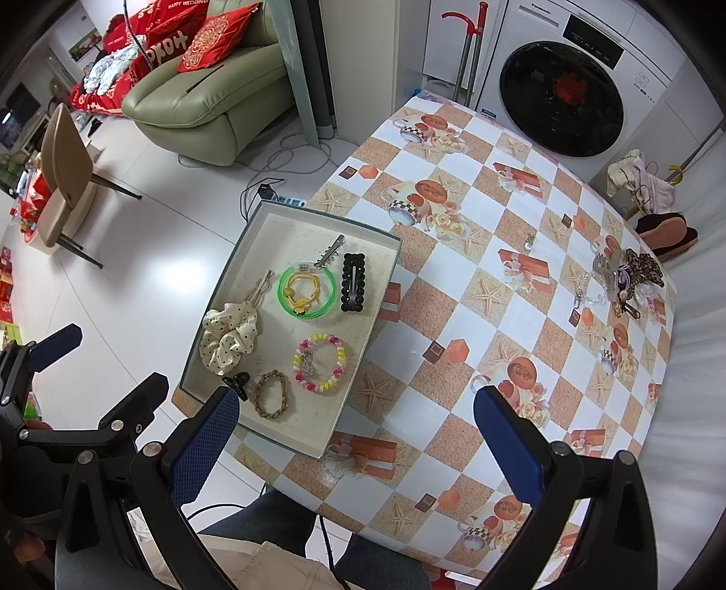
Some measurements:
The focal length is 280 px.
Prompt: Give the depth of the checked orange-white cloth seen at (x=477, y=282) relative to the camera. Measure in mm. Digits only.
Response: 359

Prompt: Point to the shallow box tray.
Response: (x=339, y=407)

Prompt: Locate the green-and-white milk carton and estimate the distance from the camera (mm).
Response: can't see any green-and-white milk carton

Prompt: Give a pixel on the polka-dot scrunchie, and its distance along the optical axis in mm.
Response: (x=229, y=336), 312 mm

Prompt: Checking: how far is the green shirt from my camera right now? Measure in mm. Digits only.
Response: not in the image

Prompt: From this vantage point, how far off is the black beaded clip? Measure in mm. Digits only.
Response: 354

